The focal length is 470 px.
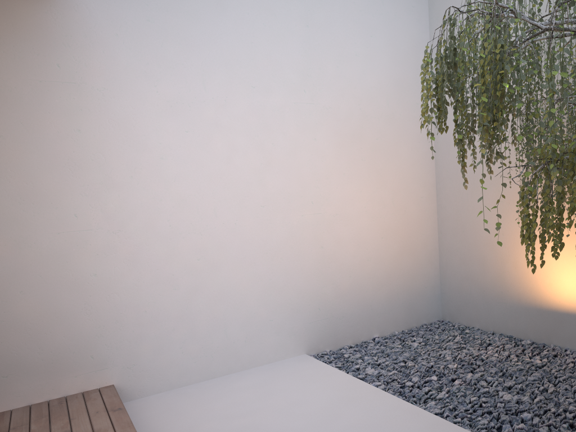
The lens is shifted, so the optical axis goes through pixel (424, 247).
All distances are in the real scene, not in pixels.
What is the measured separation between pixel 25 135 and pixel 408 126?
276cm

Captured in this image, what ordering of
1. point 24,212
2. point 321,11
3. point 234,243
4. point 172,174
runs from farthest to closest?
1. point 321,11
2. point 234,243
3. point 172,174
4. point 24,212

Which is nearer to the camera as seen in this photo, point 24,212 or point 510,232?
point 24,212

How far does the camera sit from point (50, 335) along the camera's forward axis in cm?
280

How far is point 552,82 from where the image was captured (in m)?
1.81

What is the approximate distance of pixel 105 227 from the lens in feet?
9.67

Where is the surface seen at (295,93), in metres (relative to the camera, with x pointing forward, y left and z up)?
(3.69, 1.00, 1.21)

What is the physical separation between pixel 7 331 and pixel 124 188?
39.8 inches

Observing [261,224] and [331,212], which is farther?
[331,212]

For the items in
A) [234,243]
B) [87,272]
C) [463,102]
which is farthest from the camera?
[234,243]

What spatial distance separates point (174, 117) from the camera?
316 cm

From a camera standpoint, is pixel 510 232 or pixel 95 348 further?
pixel 510 232

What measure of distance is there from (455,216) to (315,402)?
223 centimetres

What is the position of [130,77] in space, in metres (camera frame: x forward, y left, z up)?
(3.00, 1.86, 1.08)

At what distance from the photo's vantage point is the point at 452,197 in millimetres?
4470

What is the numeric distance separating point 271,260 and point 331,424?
1.53m

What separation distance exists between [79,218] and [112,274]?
39cm

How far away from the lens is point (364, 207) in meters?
4.13

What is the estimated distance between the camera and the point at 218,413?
2.80 m

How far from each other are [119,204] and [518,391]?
278 cm

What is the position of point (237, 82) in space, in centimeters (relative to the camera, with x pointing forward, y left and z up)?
(341, 135, 119)

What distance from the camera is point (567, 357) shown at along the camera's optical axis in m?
3.40

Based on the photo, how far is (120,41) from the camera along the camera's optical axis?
2953 mm
